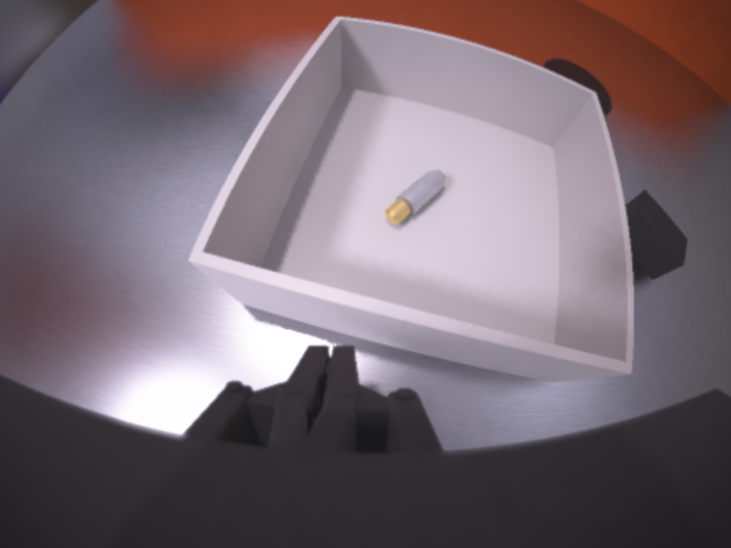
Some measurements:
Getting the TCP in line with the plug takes 45 millimetres right and 68 millimetres up.
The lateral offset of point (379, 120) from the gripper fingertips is 25 millimetres right.
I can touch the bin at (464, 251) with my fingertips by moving 77 millimetres right, 34 millimetres up and 95 millimetres forward.
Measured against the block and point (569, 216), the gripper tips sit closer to point (569, 216).
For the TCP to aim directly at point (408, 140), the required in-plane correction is 46 millimetres right and 115 millimetres up.
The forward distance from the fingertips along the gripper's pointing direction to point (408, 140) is 139 millimetres.
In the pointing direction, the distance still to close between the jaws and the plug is 95 millimetres.
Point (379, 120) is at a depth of 235 millimetres.
